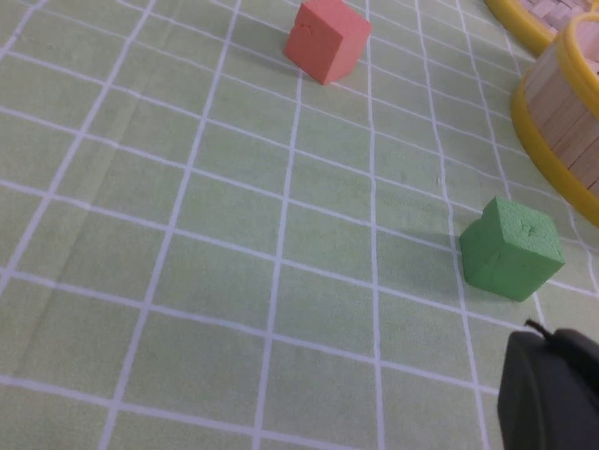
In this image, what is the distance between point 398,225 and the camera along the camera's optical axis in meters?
0.296

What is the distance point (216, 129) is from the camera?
0.293 metres

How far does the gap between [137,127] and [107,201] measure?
2.00 inches

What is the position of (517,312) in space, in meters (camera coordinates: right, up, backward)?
(0.112, -0.045, -0.285)

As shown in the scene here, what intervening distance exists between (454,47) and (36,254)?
1.227 ft

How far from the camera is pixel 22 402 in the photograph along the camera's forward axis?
17.9 centimetres

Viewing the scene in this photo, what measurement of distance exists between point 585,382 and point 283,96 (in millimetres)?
267

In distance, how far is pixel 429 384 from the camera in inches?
9.31

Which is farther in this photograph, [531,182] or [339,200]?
[531,182]

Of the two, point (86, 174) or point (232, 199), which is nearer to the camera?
point (86, 174)

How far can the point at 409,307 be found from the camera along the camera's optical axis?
0.855 ft

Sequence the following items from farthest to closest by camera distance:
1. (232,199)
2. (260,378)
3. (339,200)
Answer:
(339,200) → (232,199) → (260,378)

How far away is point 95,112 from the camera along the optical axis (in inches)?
10.64

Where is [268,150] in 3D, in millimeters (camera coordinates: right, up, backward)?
(-16, 39, -297)

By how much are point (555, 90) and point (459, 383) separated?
0.237 meters

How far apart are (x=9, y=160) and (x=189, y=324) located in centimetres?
10.1

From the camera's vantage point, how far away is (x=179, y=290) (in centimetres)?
22.3

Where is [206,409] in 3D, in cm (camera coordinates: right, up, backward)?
(-3.2, -6.4, -19.7)

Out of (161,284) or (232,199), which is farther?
(232,199)

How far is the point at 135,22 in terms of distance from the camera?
0.327 meters

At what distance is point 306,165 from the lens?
30.0 cm

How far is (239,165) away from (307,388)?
0.388ft

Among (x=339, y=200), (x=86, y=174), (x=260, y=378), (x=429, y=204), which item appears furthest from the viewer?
(x=429, y=204)
